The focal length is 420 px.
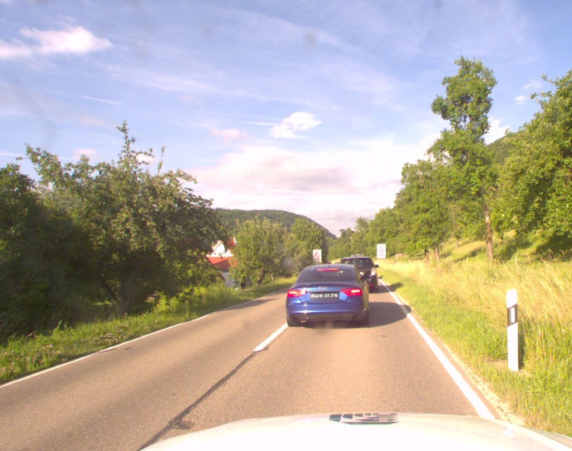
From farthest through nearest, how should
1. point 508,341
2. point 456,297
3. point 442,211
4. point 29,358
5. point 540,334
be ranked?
point 442,211
point 456,297
point 29,358
point 540,334
point 508,341

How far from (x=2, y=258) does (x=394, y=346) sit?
28.1 feet

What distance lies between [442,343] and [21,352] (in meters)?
7.02

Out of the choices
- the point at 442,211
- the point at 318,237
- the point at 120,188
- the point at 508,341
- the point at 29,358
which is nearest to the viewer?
the point at 508,341

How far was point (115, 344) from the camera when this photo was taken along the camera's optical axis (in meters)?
8.85

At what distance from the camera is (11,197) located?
11.0m

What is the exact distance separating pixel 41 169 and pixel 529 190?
16335 mm

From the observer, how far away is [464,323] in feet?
23.9

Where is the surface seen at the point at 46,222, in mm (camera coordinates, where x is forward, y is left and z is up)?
(11450, 5705, 38)

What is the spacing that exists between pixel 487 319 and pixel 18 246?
33.9ft

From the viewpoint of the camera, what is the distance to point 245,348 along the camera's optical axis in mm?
7116

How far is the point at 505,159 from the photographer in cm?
1513

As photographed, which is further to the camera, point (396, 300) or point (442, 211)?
point (442, 211)

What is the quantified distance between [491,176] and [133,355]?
16178 millimetres

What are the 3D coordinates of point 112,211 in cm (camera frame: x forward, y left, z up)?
(1682, 617, 46)

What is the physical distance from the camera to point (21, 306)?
10.3 meters

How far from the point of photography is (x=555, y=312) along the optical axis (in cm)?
587

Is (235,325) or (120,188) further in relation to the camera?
(120,188)

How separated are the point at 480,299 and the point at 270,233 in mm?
28867

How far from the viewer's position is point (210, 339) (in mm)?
8345

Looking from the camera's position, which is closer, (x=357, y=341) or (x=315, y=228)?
(x=357, y=341)

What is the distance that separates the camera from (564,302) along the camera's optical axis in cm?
638

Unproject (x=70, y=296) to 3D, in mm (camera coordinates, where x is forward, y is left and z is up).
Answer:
(11345, 5192, -1783)
